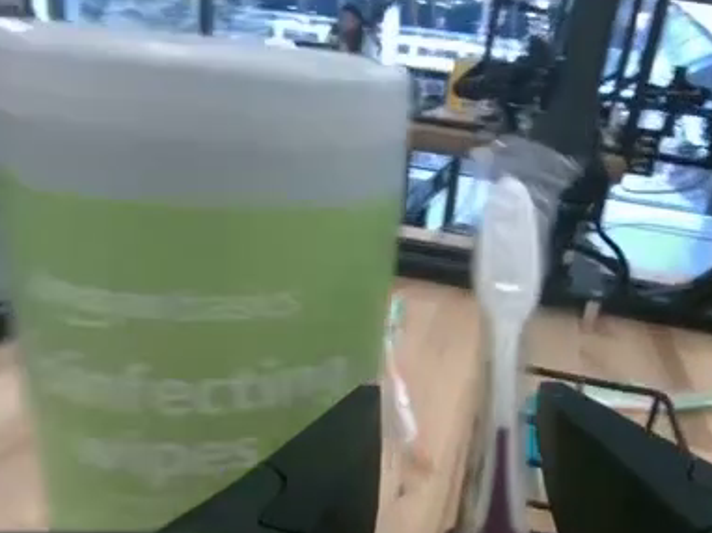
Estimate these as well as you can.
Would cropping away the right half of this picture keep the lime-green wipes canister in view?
yes

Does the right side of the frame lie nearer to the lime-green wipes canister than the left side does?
no

